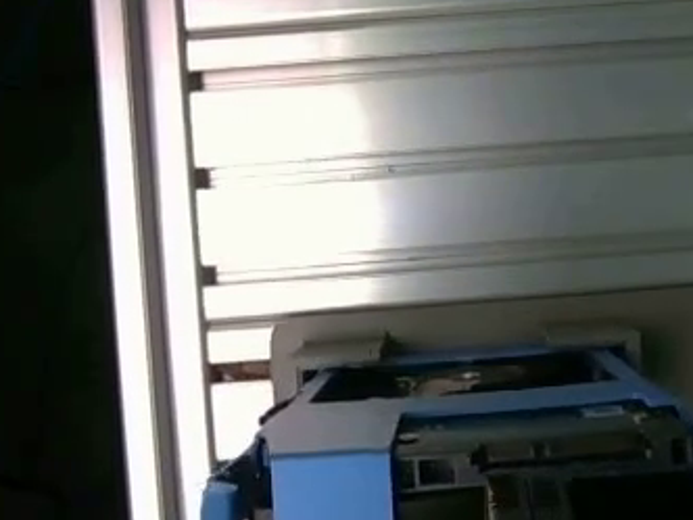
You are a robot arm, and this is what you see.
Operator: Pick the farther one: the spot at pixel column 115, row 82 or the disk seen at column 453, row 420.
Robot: Farther: the spot at pixel column 115, row 82
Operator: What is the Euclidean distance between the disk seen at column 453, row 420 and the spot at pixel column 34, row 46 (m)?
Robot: My estimate is 1.132 metres.
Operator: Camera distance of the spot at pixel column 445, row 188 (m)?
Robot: 0.335 metres, roughly.
